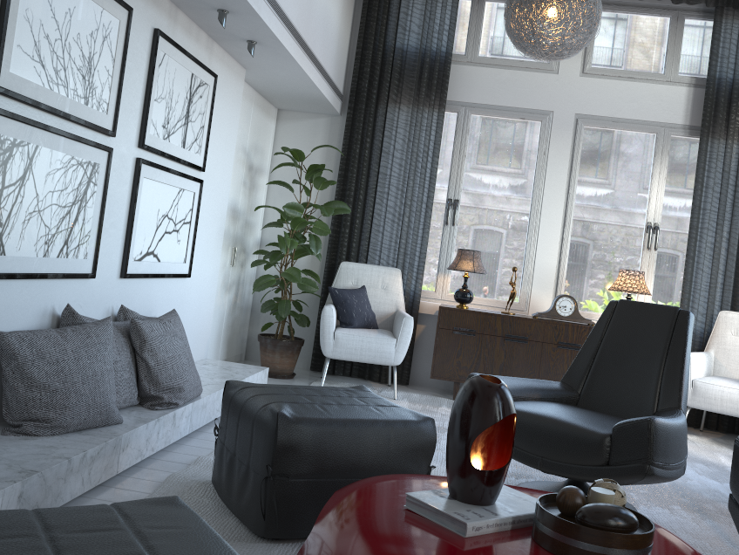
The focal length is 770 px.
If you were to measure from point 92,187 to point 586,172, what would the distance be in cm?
366

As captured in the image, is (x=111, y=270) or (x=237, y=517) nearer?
(x=237, y=517)

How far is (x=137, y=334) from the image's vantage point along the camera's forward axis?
310cm

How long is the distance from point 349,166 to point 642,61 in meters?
2.24

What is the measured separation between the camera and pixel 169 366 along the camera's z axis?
10.4ft

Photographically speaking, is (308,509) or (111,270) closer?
(308,509)

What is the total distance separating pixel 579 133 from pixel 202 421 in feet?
11.3

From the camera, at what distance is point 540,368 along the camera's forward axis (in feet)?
16.5

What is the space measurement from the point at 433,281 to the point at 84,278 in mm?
3050

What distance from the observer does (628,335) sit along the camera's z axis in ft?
10.8

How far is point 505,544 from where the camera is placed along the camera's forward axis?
1.59 meters

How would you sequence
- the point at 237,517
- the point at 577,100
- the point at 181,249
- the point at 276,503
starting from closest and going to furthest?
the point at 276,503 → the point at 237,517 → the point at 181,249 → the point at 577,100

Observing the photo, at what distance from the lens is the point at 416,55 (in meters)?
5.47

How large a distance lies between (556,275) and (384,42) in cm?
210

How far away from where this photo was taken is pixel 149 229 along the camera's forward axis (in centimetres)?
352

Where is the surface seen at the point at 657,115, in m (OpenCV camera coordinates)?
(2.05, -1.15, 5.41)

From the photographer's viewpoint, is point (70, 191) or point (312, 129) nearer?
point (70, 191)

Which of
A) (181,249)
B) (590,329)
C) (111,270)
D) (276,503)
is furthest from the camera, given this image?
(590,329)

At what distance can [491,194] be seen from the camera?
558 cm

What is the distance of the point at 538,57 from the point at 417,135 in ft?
5.02

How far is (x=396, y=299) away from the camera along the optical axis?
17.7ft

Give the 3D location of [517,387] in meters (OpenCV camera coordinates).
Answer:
(0.61, 0.45, 3.19)

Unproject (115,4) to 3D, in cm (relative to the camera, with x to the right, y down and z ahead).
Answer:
(-97, -104, 292)
